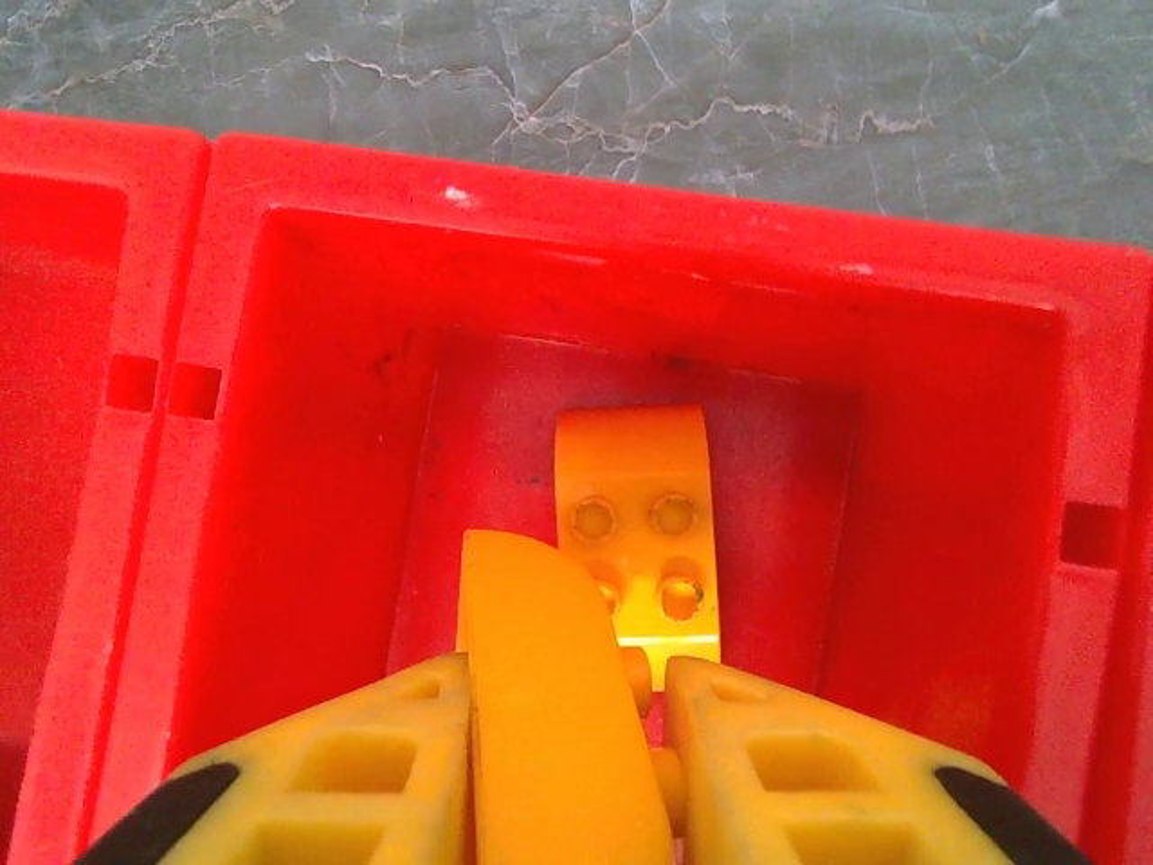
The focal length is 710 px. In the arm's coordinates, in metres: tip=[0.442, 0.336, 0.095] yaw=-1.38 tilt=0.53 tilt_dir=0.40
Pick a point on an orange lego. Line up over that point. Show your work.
Orange lego: pixel (635, 485)
Spot straight below the gripper: (586, 691)
Error right in the image ≈ 0.005 m
Error up in the image ≈ 0.026 m
Image right, in the arm's axes = (cos(yaw), sin(yaw)) = (cos(-1.38), sin(-1.38)) = (0.190, -0.982)
Image up, in the arm's axes = (-sin(yaw), cos(yaw)) = (0.982, 0.190)
Move = error right · image right + error up · image up = 0.005 · (0.190, -0.982) + 0.026 · (0.982, 0.190) = (0.026, 0.000) m
Goal = tip + move = (0.442, 0.336) + (0.026, 0.000) = (0.468, 0.336) m
Distance to move = √(0.026² + 0.000²) = 0.026 m
Lined up to begin with (within 0.02 m)? 0.026 ≥ 0.02, so no
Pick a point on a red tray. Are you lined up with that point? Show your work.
Red tray: pixel (926, 395)
Spot straight below the gripper: (586, 691)
Error right in the image ≈ 0.055 m
Error up in the image ≈ 0.041 m
Image right, in the arm's axes = (cos(yaw), sin(yaw)) = (cos(-1.38), sin(-1.38)) = (0.190, -0.982)
Image up, in the arm's axes = (-sin(yaw), cos(yaw)) = (0.982, 0.190)
Move = error right · image right + error up · image up = 0.055 · (0.190, -0.982) + 0.041 · (0.982, 0.190) = (0.051, -0.046) m
Goal = tip + move = (0.442, 0.336) + (0.051, -0.046) = (0.493, 0.290) m
Distance to move = √(0.051² + (-0.046)²) = 0.069 m
Lined up (within 0.02 m)? 0.069 ≥ 0.02, so no
